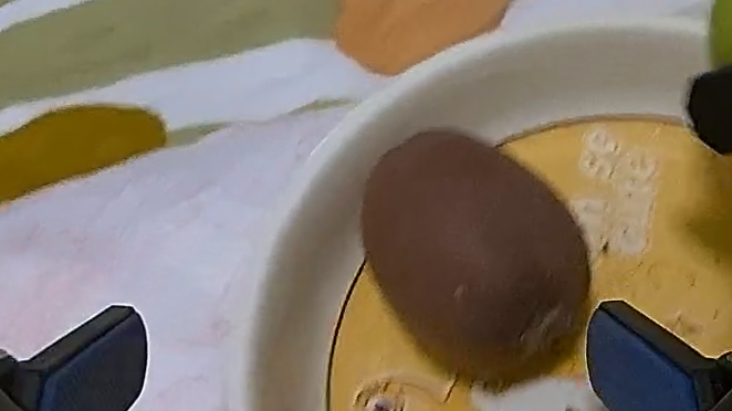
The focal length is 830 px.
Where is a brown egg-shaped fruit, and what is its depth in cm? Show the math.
Position in the image: (471, 253)
Edges: (391, 311), (558, 197)
Size in the image = √((558 - 391)² + (311 - 197)²) = 202 px
Physical size ≈ 4.7 cm
Depth = focal length × physical size / size in the image = 830 × 4.7 / 202 = 19.3 cm
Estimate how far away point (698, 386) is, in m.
0.11
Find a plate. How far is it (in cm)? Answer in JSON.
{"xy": [294, 248], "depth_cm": 19.8}
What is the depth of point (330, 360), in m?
0.20
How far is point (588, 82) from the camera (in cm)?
23.3
